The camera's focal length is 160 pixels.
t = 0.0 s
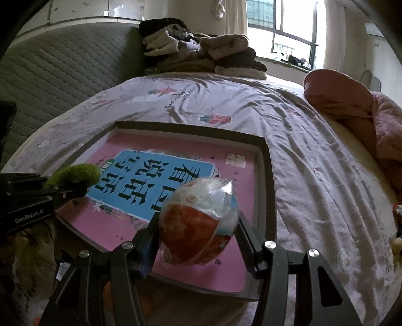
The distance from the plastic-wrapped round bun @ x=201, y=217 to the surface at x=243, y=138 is 19 cm.
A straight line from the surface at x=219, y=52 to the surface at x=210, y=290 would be 119 cm long.
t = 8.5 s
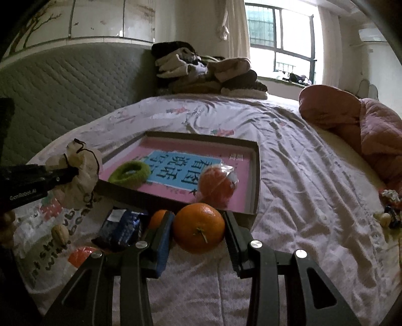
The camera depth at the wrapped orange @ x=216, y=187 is 18 cm.
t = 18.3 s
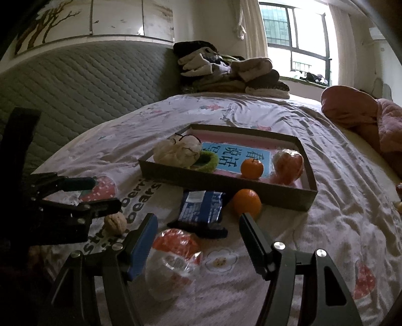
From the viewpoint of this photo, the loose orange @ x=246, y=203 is 17 cm away.
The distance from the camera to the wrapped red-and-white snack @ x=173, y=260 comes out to 11 cm.
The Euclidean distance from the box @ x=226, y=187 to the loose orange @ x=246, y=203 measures 5 cm.
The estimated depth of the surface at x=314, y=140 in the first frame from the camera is 28 cm.
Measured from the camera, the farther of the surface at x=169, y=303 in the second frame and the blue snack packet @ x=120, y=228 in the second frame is the blue snack packet @ x=120, y=228 in the second frame.
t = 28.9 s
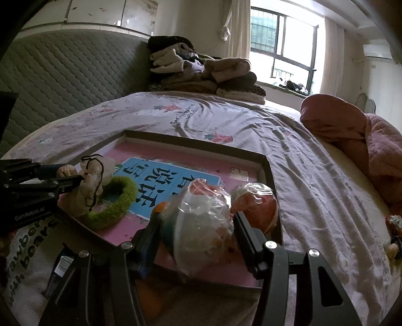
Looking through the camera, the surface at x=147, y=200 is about 18 cm away.
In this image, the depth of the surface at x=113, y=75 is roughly 77 cm.
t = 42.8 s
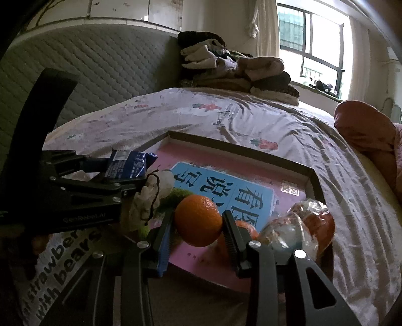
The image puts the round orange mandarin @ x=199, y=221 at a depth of 10 cm.
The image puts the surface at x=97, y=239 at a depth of 14 cm.
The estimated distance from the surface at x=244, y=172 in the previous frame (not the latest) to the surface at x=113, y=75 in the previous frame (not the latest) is 108 cm.
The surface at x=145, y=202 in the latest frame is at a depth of 13 cm.
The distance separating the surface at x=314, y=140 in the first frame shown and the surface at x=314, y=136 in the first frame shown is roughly 3 cm.
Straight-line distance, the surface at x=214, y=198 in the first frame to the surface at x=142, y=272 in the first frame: 6 cm.
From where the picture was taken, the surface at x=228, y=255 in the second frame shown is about 15 cm away.
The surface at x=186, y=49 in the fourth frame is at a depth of 104 cm.
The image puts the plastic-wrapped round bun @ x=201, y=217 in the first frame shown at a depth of 8 cm.
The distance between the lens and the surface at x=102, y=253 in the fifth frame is 6 cm.
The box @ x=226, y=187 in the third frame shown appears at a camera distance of 21 cm.
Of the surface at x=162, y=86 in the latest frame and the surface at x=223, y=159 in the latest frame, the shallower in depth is the surface at x=223, y=159 in the latest frame.
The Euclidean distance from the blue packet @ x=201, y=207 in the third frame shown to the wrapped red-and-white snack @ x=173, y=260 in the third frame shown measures 8 cm.
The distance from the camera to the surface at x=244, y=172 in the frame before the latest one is 25 cm.
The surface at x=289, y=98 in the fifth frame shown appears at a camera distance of 88 cm.
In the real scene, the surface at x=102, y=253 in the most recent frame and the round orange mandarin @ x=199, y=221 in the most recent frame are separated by 7 cm, point to point.
